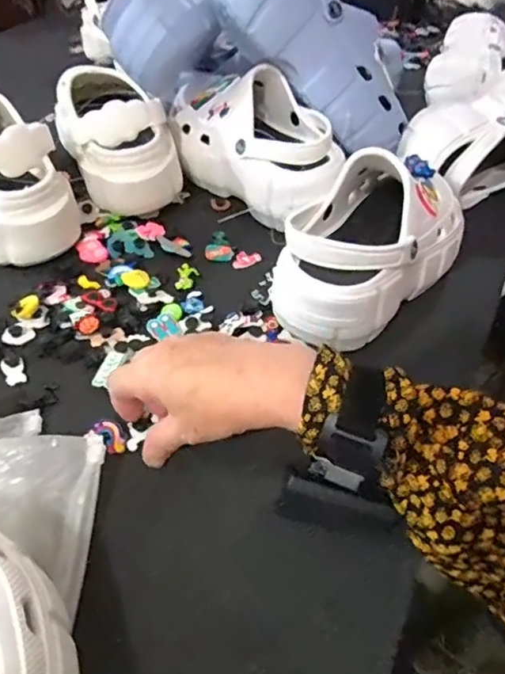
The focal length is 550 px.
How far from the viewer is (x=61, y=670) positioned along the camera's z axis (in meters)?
0.247

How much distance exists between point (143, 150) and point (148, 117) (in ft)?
0.109

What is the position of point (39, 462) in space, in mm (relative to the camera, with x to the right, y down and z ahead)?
(-136, 80, 352)

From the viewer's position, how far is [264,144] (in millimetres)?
547

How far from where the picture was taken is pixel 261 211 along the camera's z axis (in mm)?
578

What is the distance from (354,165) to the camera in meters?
0.472

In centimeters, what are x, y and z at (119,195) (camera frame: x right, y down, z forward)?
(-13.6, -14.5, 56.8)

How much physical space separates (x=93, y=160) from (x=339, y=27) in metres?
0.279

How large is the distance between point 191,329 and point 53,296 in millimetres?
134

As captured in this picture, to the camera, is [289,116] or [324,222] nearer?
[324,222]

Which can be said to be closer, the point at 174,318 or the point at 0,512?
the point at 0,512

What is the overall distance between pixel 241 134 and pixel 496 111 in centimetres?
28.0

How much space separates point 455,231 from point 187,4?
343mm

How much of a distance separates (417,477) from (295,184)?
33.4 centimetres

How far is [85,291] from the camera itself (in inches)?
20.02

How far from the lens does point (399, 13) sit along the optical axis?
46.10 inches

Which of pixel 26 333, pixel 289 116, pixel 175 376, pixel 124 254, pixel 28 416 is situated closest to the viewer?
pixel 175 376

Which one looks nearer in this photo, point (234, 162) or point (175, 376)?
point (175, 376)

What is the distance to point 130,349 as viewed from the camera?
0.452 meters

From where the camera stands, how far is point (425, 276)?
48.8cm

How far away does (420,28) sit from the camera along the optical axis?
3.876ft

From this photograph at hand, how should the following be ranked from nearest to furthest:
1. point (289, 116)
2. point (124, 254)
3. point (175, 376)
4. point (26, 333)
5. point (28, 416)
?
point (175, 376) → point (28, 416) → point (26, 333) → point (124, 254) → point (289, 116)

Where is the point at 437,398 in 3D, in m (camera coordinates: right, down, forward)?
(0.102, 0.034, 0.307)
